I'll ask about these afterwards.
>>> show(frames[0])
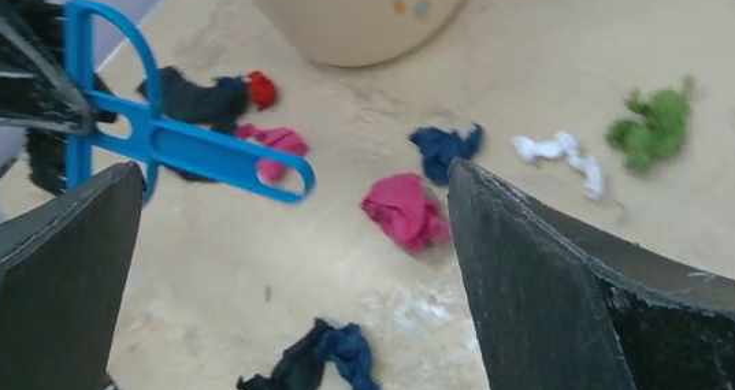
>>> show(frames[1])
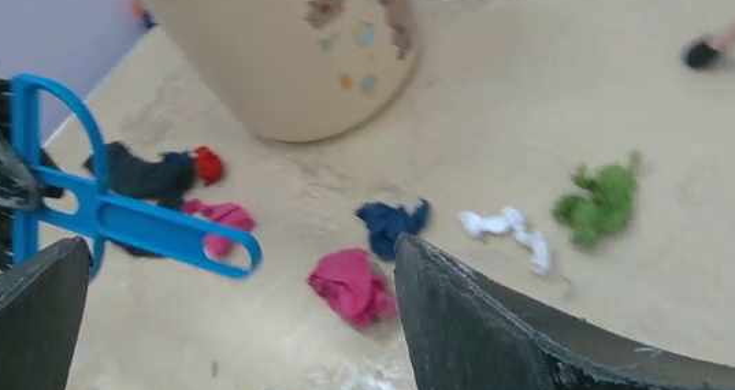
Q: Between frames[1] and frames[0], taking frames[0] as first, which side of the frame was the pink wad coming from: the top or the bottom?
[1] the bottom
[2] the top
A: 2
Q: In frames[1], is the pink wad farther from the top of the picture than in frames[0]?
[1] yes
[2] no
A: 1
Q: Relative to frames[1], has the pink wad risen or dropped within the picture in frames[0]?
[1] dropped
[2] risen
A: 2
